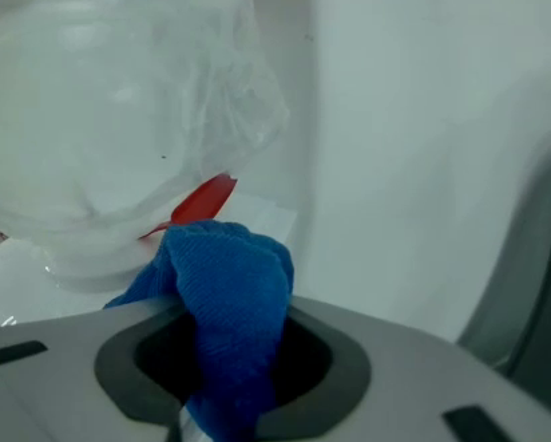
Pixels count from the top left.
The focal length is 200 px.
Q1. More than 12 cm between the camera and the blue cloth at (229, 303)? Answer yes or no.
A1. no

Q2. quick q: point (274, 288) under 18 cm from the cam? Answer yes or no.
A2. yes

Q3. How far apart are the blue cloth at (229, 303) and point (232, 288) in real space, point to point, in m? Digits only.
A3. 0.006

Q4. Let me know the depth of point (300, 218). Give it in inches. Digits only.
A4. 9.7

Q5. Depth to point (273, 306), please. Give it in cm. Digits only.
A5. 8.0

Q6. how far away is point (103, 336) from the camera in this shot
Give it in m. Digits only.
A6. 0.050

